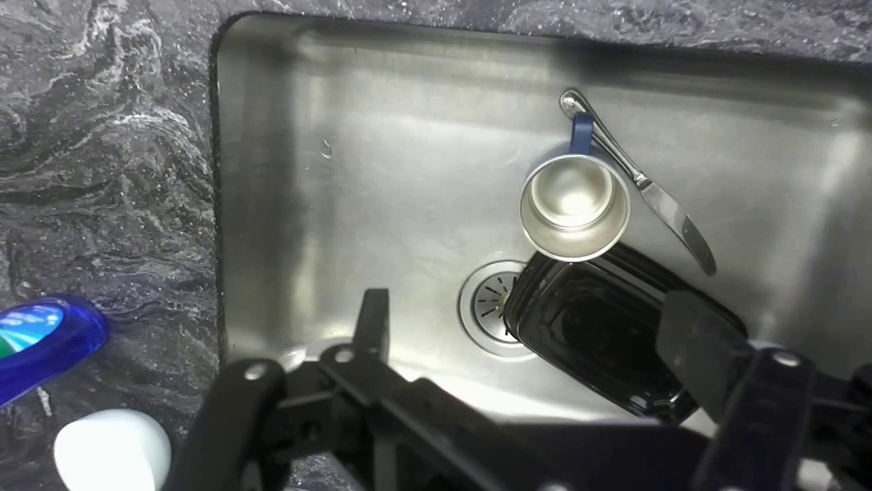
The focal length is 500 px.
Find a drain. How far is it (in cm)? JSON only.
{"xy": [486, 290], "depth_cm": 55.2}
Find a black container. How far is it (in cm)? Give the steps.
Position in the image: (582, 305)
Edge pixels: (584, 383), (659, 264)
Apparent size = sqrt((659 - 584)^2 + (383 - 264)^2) = 141 px
Real size: about 13.9 cm
Depth = focal length * real size / apparent size = 500 * 13.9 / 141 = 49.3 cm
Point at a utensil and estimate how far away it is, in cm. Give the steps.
Position in the image: (661, 202)
Edge pixels: (563, 92), (716, 264)
Apparent size = sqrt((716 - 563)^2 + (264 - 92)^2) = 230 px
Real size: about 22.1 cm
Depth = focal length * real size / apparent size = 500 * 22.1 / 230 = 48.0 cm
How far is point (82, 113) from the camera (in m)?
0.467
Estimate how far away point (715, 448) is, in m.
0.078
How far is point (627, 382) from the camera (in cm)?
49.0
